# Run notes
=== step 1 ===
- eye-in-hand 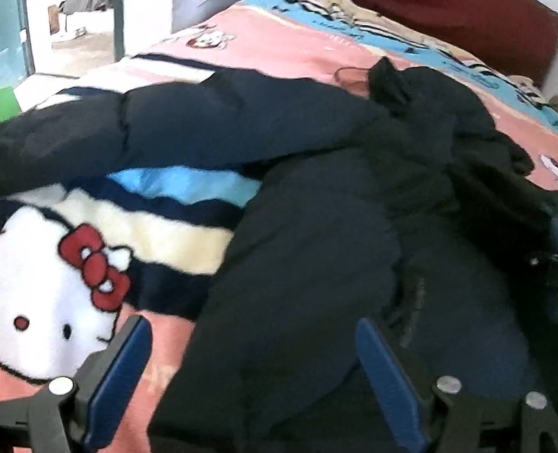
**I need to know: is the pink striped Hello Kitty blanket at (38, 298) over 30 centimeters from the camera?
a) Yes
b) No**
b

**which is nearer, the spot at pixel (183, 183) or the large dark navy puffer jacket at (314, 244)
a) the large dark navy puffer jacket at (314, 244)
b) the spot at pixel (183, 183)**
a

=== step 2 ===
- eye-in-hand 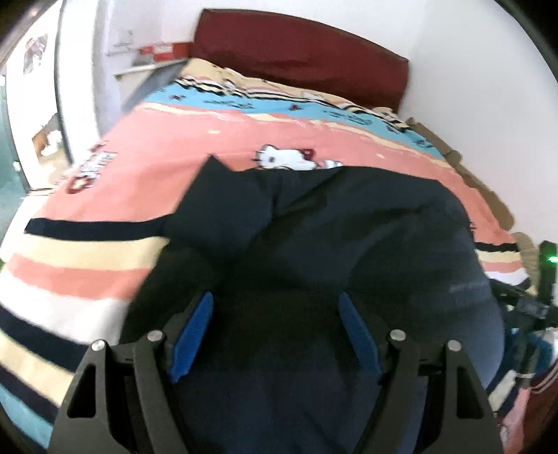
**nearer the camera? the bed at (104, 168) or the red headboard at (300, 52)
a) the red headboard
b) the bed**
b

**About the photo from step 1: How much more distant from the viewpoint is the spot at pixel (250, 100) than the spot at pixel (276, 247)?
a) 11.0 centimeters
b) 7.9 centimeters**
a

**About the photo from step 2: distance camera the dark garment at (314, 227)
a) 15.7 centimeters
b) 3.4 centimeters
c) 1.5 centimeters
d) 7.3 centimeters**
a

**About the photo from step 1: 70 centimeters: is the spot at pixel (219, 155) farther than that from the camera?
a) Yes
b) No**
b

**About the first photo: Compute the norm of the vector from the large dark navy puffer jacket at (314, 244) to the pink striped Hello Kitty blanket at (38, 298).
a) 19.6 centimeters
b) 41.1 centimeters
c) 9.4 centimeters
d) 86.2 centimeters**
a

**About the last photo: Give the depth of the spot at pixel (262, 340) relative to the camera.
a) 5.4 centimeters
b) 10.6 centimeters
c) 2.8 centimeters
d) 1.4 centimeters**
b

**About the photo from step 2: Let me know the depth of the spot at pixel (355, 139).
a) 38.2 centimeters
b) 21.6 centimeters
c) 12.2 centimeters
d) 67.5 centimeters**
d

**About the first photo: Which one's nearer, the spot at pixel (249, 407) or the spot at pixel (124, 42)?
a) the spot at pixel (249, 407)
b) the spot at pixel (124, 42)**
a

